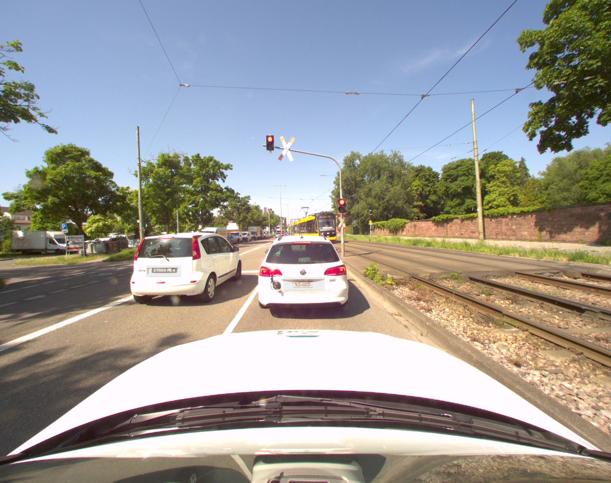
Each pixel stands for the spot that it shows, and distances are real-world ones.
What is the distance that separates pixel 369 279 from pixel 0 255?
46.1 m

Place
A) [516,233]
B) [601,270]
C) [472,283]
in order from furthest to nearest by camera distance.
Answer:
[516,233] > [601,270] > [472,283]

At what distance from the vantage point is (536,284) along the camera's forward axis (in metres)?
7.10

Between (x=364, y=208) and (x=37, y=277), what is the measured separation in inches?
1875

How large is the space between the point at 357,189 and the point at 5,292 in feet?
173

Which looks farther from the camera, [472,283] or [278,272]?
[472,283]

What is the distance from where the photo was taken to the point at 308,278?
181 inches

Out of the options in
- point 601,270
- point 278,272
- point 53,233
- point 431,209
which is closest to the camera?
point 278,272

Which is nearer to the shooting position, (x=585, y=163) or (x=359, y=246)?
(x=359, y=246)

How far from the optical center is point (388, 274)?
8.19 meters

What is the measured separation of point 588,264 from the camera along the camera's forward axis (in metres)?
8.42

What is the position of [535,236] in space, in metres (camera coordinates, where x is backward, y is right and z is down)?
(-16.79, 14.11, -0.33)

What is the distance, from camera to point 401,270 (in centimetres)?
885

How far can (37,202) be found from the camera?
1933 cm

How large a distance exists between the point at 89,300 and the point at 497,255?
1460 cm

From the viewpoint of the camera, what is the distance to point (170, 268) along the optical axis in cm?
541

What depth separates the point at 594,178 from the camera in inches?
2039

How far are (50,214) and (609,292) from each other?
35668mm

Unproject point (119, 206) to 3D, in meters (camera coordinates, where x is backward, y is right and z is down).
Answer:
(-26.86, -19.74, -3.66)

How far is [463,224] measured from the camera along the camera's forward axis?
78.4 feet

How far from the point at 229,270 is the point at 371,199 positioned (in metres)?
46.6

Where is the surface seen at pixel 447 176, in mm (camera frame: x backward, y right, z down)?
(-79097, 42050, -19204)
